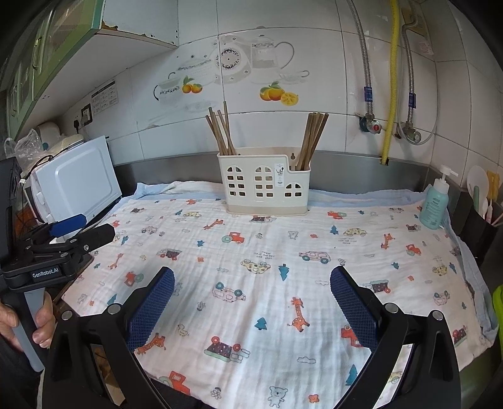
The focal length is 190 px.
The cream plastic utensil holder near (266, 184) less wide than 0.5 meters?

yes

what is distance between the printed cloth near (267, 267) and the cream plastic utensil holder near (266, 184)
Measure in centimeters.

17.6 centimeters

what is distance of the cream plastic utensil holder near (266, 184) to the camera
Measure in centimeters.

40.2 centimeters

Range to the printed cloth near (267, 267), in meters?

0.310 meters

